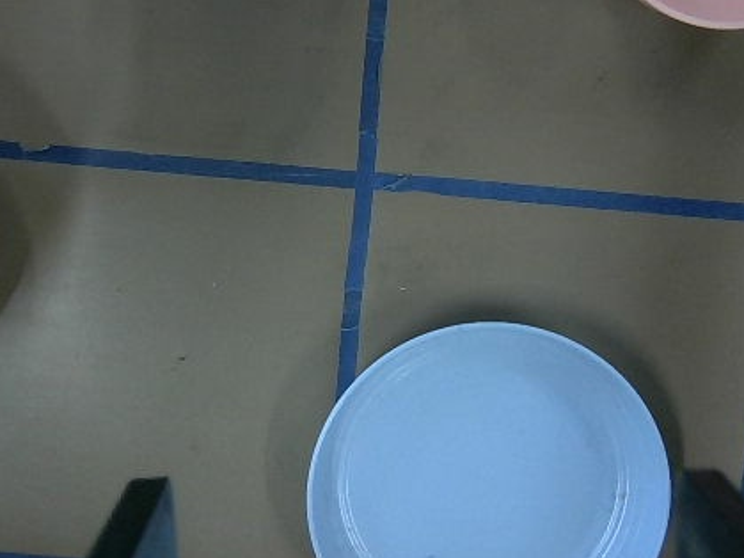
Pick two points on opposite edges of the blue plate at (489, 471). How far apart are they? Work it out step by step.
True span: about 19.8 cm
Edges: (309, 471), (670, 471)
Span in the image = 670 - 309 = 361 px
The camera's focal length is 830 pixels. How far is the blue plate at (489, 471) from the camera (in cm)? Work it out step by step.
Distance = focal length * true span / span in the image = 830 * 19.8 / 361 = 45.5 cm
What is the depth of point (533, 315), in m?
0.47
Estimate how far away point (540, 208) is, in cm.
46.2
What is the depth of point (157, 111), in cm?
45.7
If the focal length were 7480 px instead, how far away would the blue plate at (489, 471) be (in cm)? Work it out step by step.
Distance = focal length * true span / span in the image = 7480 * 19.8 / 361 = 410.3 cm
